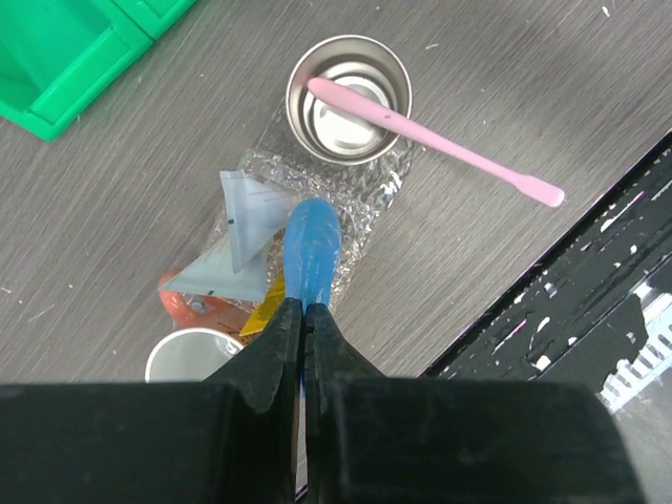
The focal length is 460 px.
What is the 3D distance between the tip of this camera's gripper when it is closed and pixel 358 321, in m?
0.248

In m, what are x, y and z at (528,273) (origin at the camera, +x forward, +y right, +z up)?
(0.383, 0.158, -0.018)

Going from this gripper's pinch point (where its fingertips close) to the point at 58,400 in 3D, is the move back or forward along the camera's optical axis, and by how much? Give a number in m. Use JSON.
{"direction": "back", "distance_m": 0.117}

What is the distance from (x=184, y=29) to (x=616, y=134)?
1.136ft

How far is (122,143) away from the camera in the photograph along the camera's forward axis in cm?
37.7

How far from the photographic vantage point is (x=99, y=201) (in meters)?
0.386

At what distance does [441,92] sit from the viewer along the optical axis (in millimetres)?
356

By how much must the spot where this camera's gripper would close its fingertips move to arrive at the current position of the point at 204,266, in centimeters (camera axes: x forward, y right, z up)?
(8.7, -5.8, 1.1)

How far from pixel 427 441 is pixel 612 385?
1.402 ft

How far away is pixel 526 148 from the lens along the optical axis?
36.0 cm

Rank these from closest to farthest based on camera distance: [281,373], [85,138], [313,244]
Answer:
[281,373] < [313,244] < [85,138]

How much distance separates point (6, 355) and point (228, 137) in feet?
1.006

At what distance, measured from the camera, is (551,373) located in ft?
1.268

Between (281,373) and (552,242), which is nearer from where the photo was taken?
(281,373)

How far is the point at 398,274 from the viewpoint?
0.383 m

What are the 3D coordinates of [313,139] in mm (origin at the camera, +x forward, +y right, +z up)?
(331, -17, 82)

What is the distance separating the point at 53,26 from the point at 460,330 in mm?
424

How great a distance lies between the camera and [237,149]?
37.2 centimetres

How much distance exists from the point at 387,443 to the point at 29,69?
0.459 metres

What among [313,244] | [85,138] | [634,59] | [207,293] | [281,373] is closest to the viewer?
[281,373]

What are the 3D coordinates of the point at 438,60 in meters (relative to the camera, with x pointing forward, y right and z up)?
(0.352, 0.078, 0.147)

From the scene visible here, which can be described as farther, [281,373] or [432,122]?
[432,122]

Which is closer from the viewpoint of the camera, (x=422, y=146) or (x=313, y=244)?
(x=313, y=244)

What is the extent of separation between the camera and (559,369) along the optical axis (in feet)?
1.260

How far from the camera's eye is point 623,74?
34.7cm

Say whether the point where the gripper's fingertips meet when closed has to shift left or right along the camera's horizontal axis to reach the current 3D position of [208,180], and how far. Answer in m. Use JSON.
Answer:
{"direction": "left", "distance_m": 0.097}

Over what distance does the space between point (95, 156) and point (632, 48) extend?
0.432m
